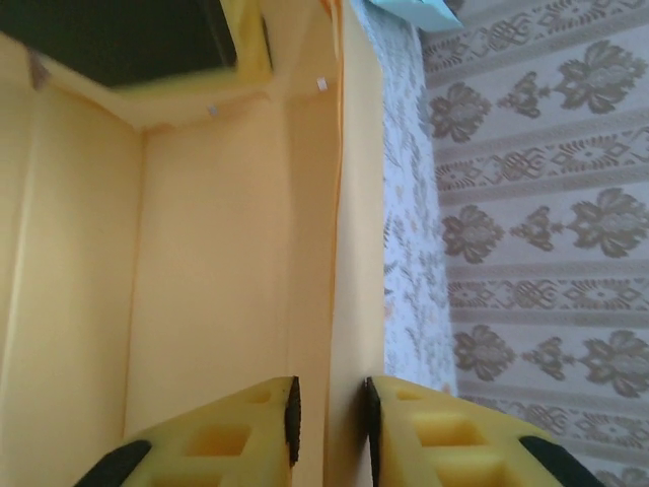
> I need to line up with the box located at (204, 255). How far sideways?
Approximately 4.9 cm left.
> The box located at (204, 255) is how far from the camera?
Somewhere near 15.6 cm.
